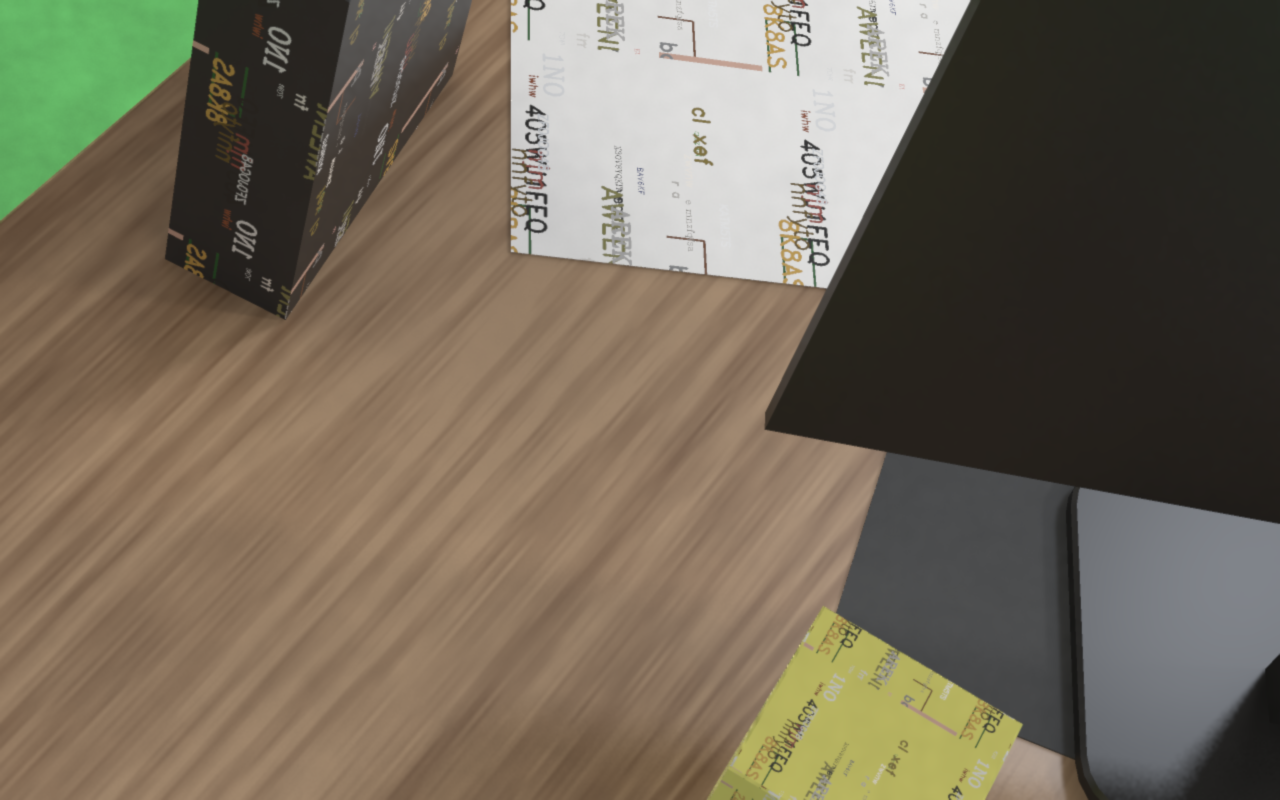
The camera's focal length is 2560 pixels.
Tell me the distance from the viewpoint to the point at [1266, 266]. That's 84.6cm.
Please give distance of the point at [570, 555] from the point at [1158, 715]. Roughly 24.8cm.
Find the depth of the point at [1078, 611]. 106.2cm, roughly.
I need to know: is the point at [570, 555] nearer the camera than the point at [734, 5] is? yes
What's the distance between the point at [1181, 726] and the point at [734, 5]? I get 40.6cm.
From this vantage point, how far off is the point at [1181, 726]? Its depth is about 104.1cm.
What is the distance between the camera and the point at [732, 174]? Depth: 116.0cm.
